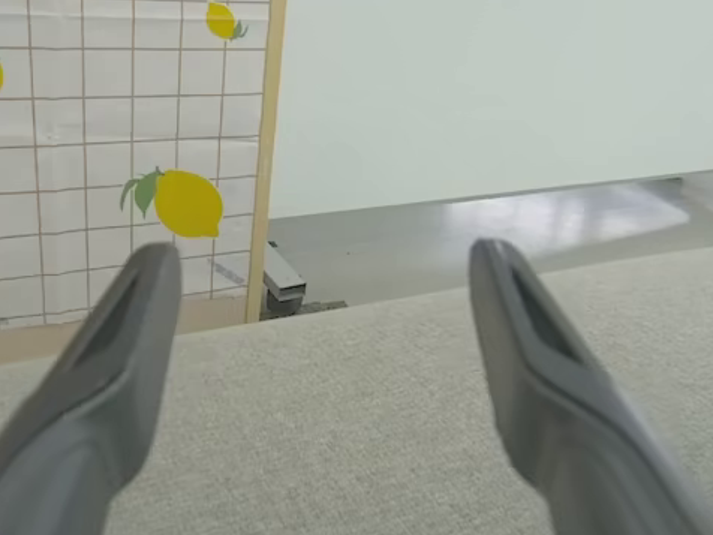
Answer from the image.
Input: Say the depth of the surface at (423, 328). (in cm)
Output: around 37.2 cm
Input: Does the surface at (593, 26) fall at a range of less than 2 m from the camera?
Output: yes
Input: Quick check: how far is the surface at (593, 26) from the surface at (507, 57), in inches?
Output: around 6.9 in
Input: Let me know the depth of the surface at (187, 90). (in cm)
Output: around 74.9 cm
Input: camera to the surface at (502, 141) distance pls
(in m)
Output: around 1.222 m
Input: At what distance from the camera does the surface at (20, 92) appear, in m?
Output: around 0.667 m
